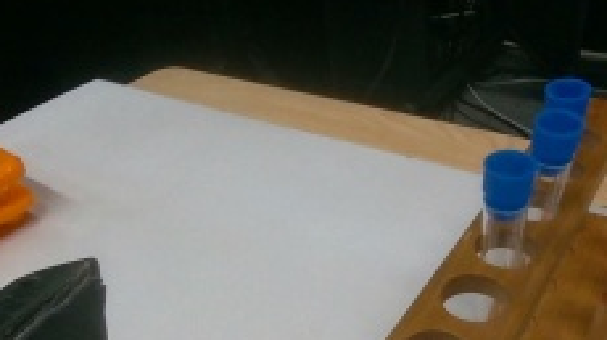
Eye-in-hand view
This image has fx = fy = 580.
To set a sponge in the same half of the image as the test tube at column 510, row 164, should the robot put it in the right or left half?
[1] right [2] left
[1]
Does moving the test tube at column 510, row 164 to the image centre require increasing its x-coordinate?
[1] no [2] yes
[1]
